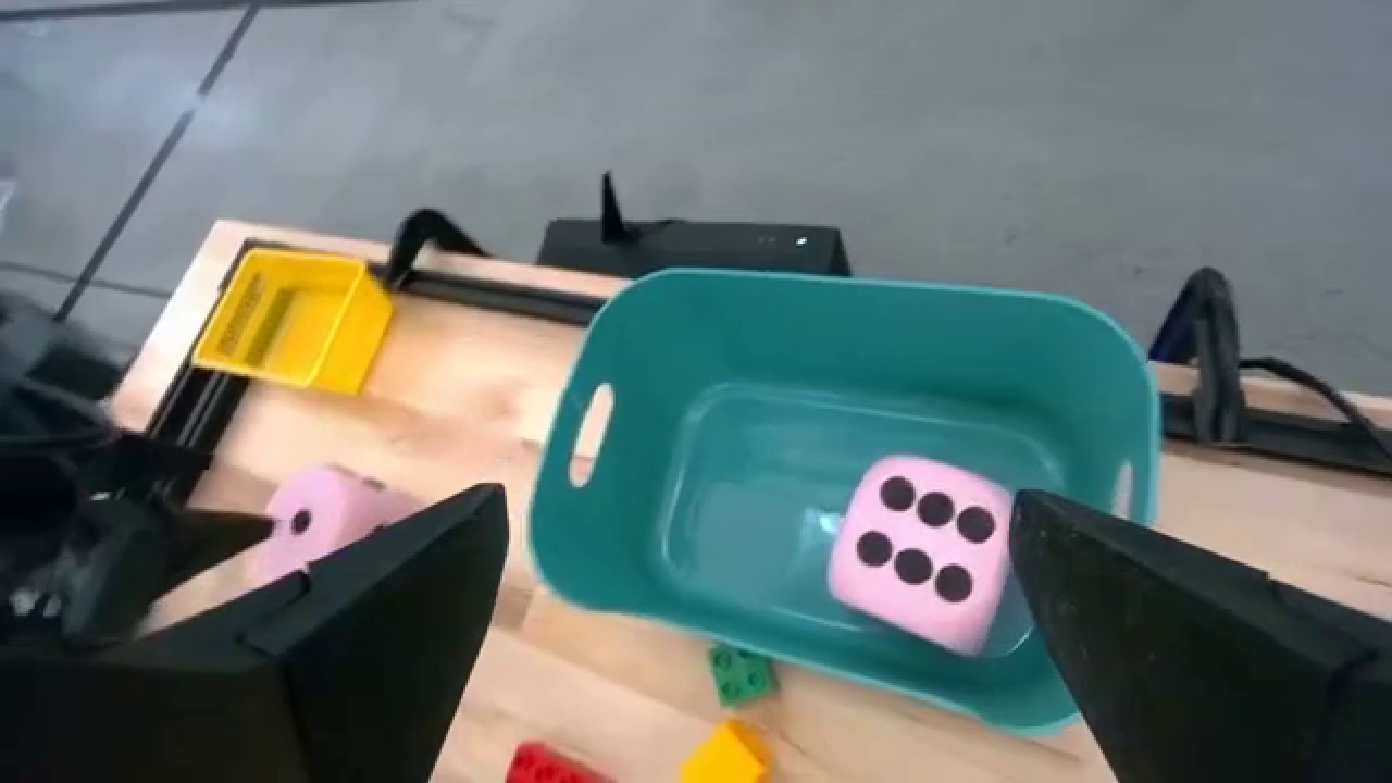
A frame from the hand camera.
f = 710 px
To fit around the pink die at x=921, y=555, the fingers should spread 76 mm.
Seen from the camera, the yellow tray lies at a depth of 661 mm.
In the depth comparison of the green block and the pink die at x=921, y=555, the closer one is the pink die.
The 3D distance between the pink die at x=921, y=555 and the yellow tray at x=301, y=314 comes to 599 mm.
